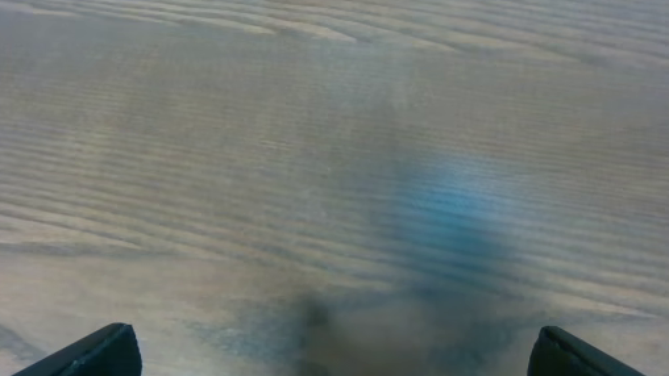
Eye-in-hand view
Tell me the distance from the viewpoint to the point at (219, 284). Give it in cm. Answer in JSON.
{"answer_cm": 22.3}

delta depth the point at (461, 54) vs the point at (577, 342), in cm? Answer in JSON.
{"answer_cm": 22.6}

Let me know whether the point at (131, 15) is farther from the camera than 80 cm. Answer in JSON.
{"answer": false}

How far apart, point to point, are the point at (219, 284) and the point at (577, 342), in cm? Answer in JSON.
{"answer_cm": 17.9}

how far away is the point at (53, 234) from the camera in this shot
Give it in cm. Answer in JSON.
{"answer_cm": 23.9}

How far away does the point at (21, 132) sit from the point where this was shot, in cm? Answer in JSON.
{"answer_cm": 27.7}

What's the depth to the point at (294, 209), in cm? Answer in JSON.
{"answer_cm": 24.5}

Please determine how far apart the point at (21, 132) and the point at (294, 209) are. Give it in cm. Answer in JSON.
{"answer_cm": 19.1}

